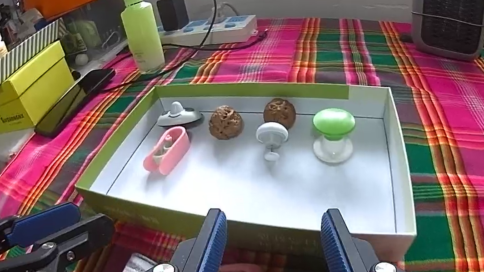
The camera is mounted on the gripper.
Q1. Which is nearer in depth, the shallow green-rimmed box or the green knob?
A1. The shallow green-rimmed box.

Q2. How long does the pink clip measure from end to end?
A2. 5 cm.

